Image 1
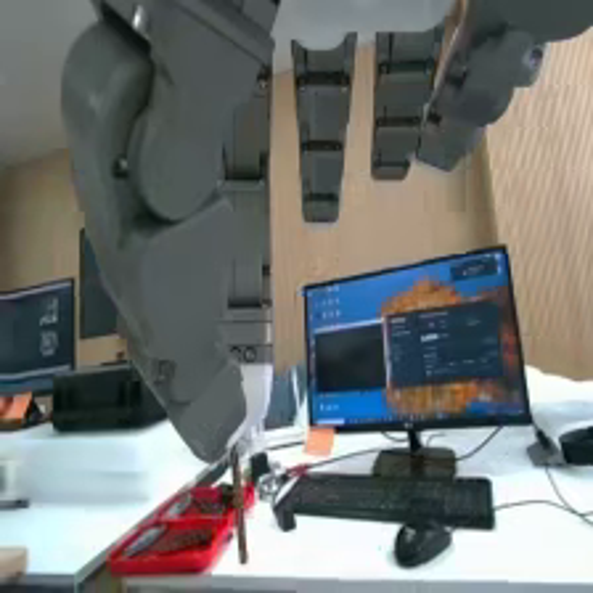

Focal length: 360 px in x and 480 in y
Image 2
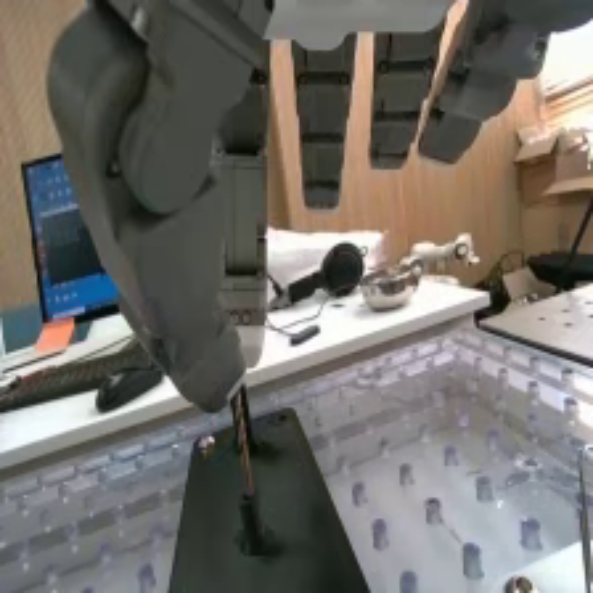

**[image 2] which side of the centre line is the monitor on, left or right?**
left

